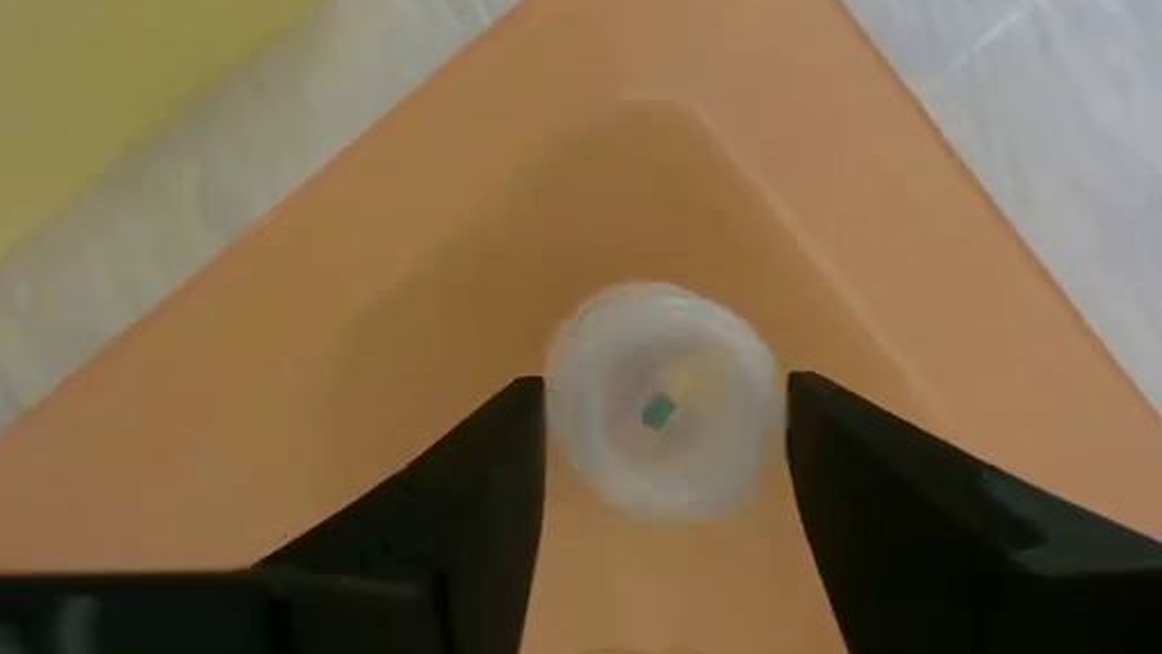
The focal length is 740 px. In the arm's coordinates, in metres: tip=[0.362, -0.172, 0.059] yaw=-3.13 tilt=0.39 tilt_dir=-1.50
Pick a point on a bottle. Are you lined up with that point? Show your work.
Bottle: pixel (657, 422)
Spot straight below the gripper: (671, 390)
Error right in the picture ≈ -0.002 m
Error up in the picture ≈ -0.006 m
Picture right, in the arm's axes = (cos(yaw), sin(yaw)) = (cos(-3.13), sin(-3.13)) = (-1.000, -0.012)
Picture up, in the arm's axes = (-sin(yaw), cos(yaw)) = (0.012, -1.000)
Move = error right × picture right + error up × picture up = -0.002 × (-1.000, -0.012) + (-0.006) × (0.012, -1.000) = (0.002, 0.006) m
Target = tip + move = (0.362, -0.172) + (0.002, 0.006) = (0.364, -0.166) m
Length of the move = √(0.002² + 0.006²) = 0.006 m
Lined up (within 0.02 m)? 0.006 < 0.02, so yes
